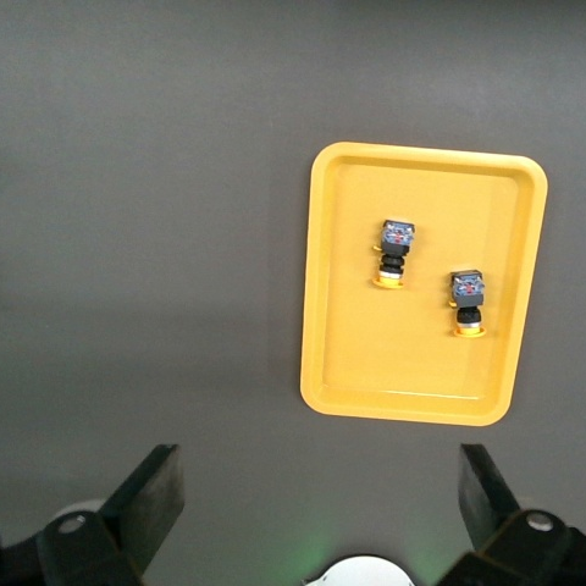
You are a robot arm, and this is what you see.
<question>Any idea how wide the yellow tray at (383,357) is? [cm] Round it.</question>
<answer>26</answer>
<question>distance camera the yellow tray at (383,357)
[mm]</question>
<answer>612</answer>
